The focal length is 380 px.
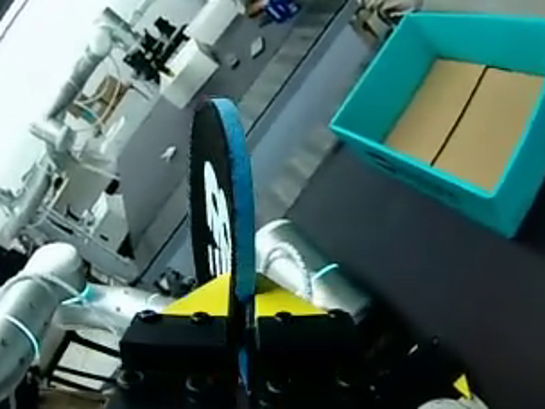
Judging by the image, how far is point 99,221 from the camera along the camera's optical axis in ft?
8.357

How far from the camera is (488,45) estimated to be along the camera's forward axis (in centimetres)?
56.4

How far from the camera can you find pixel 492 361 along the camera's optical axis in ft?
1.382

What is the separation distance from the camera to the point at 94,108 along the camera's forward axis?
387.5 cm

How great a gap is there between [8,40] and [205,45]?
3.112m

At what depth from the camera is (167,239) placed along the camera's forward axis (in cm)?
129.1

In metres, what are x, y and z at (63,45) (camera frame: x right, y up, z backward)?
(-2.423, 1.759, -3.586)

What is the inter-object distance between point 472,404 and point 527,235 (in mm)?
248

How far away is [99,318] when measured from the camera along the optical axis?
607mm

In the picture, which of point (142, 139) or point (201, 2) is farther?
point (201, 2)

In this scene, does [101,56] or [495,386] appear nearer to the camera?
[495,386]

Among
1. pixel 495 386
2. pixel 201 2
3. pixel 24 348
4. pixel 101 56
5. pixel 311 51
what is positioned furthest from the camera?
pixel 201 2

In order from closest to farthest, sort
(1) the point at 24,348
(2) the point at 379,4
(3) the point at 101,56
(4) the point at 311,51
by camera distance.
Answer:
1. (1) the point at 24,348
2. (4) the point at 311,51
3. (3) the point at 101,56
4. (2) the point at 379,4

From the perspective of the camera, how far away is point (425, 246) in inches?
23.20

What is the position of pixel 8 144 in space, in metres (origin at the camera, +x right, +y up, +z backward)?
(-3.274, 0.612, -3.809)

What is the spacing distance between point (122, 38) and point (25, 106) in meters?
3.373

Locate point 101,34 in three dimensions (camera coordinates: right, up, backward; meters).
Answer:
(-0.687, 0.659, -1.282)

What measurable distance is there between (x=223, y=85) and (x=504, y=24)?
1.339m

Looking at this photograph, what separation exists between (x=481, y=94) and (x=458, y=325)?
16.47 inches

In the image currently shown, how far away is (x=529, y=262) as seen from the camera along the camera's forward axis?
443 millimetres

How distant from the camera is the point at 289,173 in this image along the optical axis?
0.962 m

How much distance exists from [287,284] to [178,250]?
87.9 centimetres
